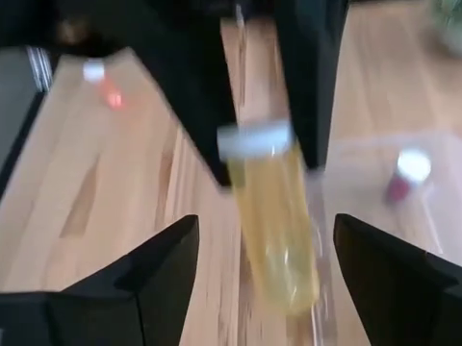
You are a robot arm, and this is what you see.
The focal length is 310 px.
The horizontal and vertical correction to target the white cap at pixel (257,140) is 1 cm to the left and 3 cm up.
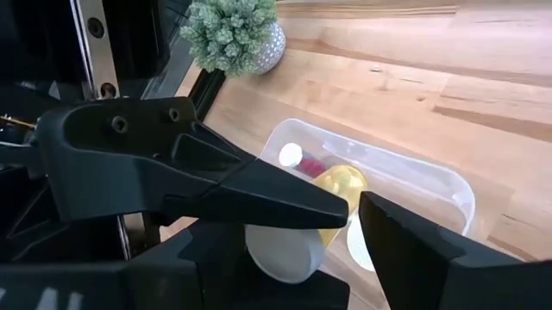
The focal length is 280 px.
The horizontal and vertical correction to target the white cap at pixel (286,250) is 1 cm to the left and 1 cm down.
